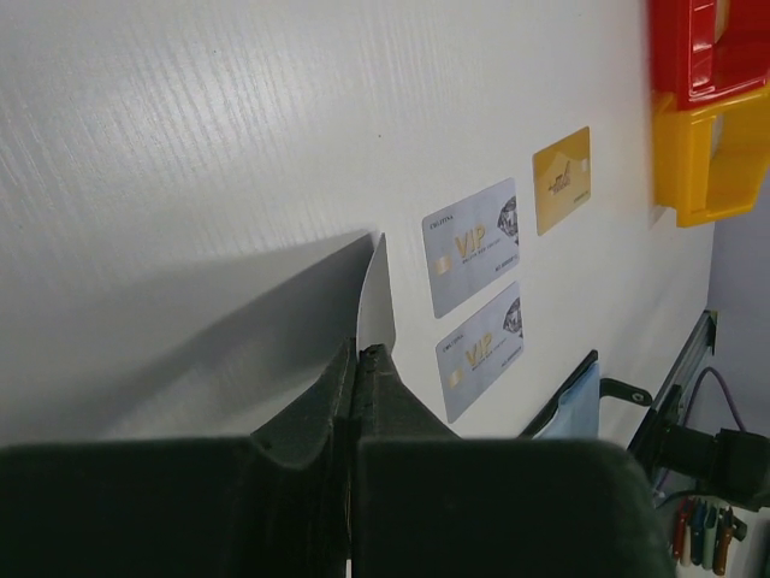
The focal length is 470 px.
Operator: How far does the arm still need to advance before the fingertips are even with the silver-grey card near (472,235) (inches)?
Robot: 4 in
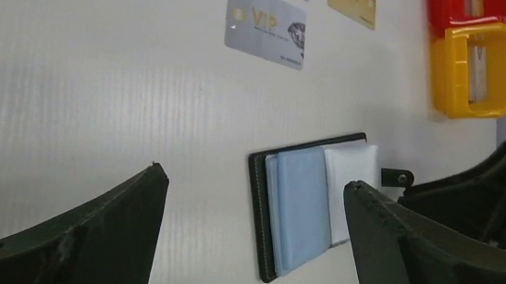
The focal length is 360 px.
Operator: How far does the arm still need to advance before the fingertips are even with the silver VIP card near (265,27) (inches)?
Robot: 7 in
